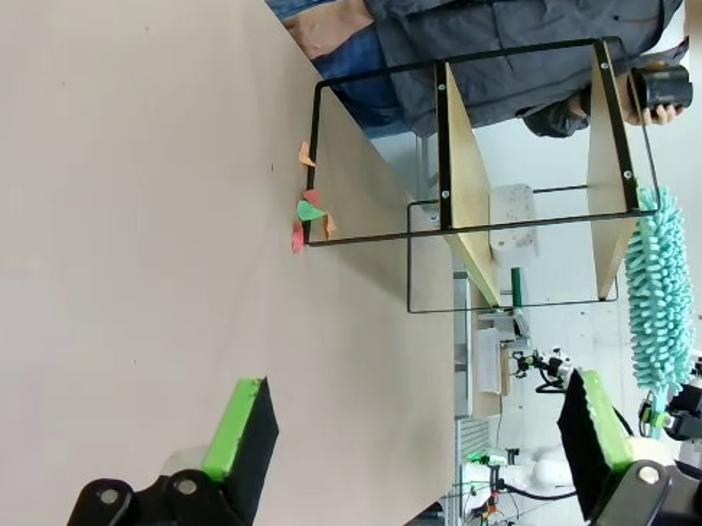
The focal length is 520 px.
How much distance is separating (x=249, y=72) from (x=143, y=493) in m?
0.43

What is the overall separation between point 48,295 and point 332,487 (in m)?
0.42

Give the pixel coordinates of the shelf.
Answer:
[464,161]

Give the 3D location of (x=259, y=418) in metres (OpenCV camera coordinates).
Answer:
(-0.024, 0.041, 0.133)

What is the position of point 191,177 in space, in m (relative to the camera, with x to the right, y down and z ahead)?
(-0.123, -0.065, 0.385)

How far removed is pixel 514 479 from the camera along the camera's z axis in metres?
1.99

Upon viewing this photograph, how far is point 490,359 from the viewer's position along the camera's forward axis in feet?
7.27

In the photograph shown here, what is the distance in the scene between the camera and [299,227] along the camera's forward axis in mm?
549

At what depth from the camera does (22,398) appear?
9.08 inches

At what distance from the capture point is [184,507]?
0.306 feet

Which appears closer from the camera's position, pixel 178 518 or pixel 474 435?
pixel 178 518

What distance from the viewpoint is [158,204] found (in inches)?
13.71

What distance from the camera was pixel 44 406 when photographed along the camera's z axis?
243mm

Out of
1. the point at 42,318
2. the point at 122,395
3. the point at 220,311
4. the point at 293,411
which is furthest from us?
the point at 293,411

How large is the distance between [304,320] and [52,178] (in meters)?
0.32

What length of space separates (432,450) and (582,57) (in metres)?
0.78

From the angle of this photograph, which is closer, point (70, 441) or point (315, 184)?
point (70, 441)

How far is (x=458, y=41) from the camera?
717 millimetres
